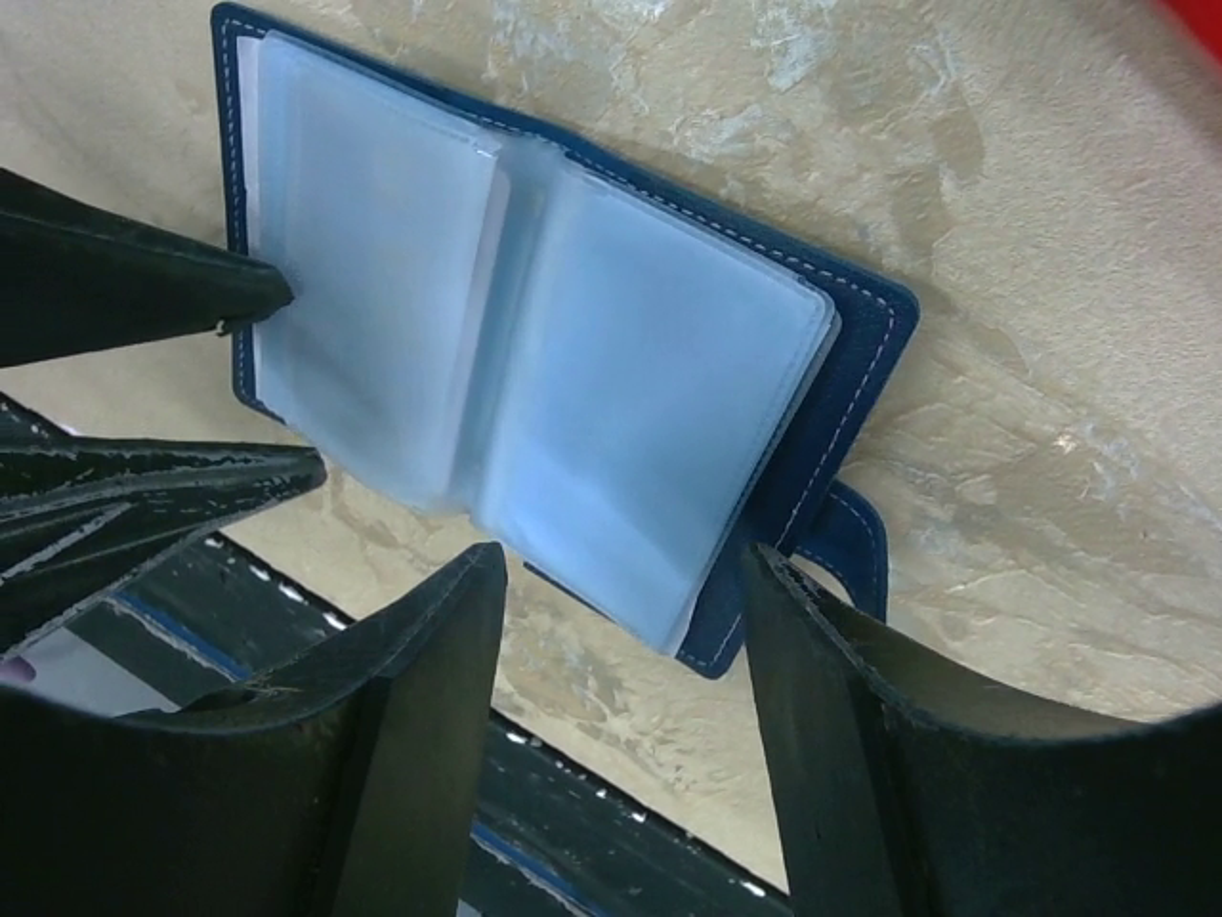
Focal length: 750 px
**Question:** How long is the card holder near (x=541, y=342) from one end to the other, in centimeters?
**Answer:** 15.3 centimetres.

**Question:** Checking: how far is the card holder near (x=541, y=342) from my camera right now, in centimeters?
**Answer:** 16.0 centimetres.

